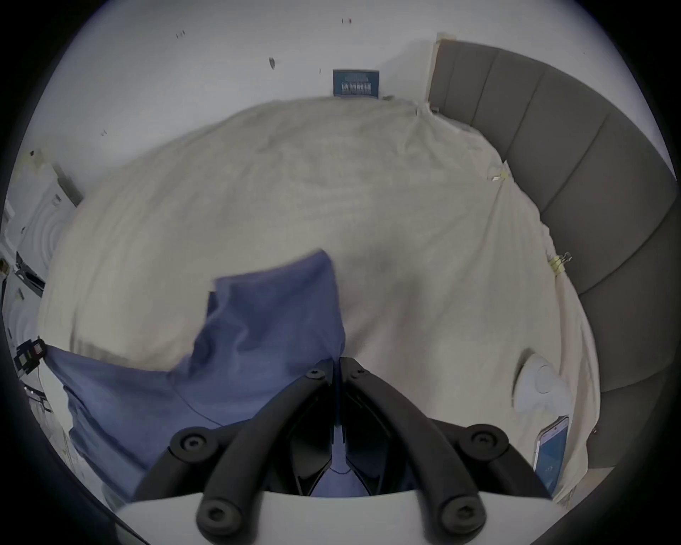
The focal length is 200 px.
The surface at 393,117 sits 15.8 inches from the camera.
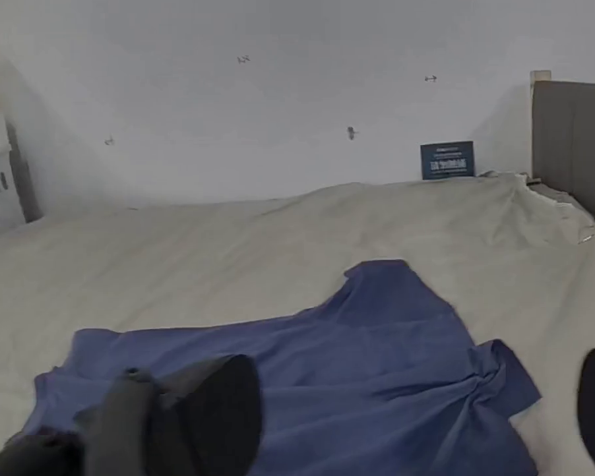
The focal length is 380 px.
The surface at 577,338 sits 14.4 inches from the camera.
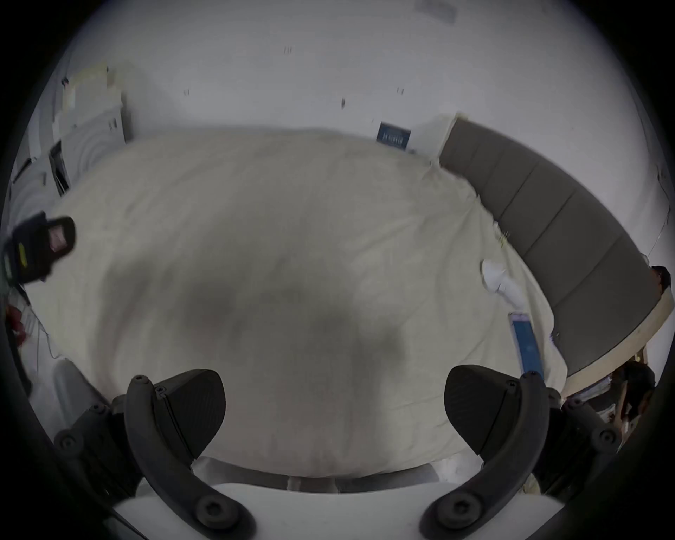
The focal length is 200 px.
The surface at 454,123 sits 31.2 inches from the camera.
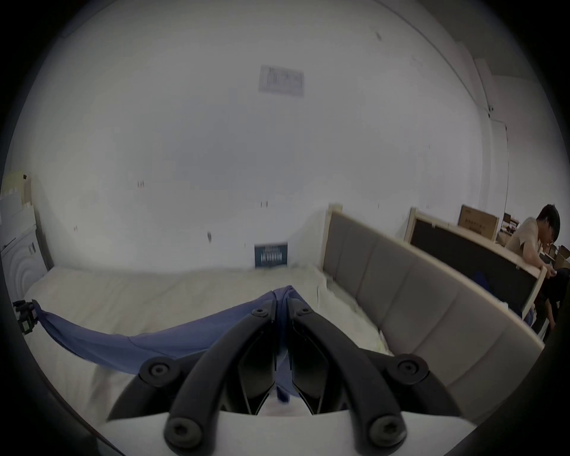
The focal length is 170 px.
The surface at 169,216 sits 26.3 inches from the camera.
